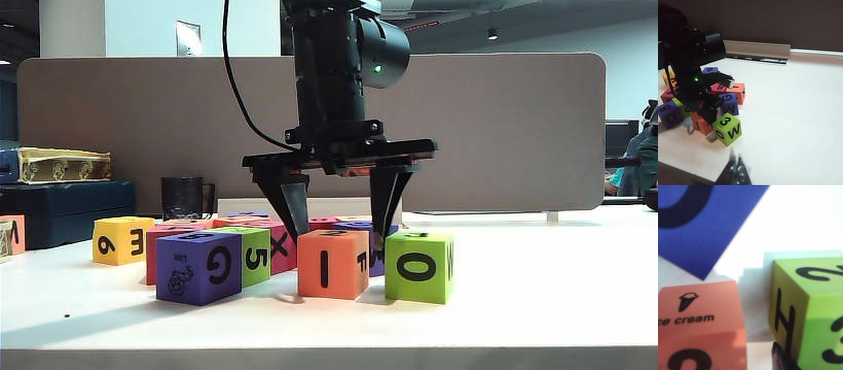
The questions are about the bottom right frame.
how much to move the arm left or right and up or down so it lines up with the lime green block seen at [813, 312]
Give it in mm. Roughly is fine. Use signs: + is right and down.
43, -32

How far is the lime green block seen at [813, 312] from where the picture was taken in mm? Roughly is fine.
72

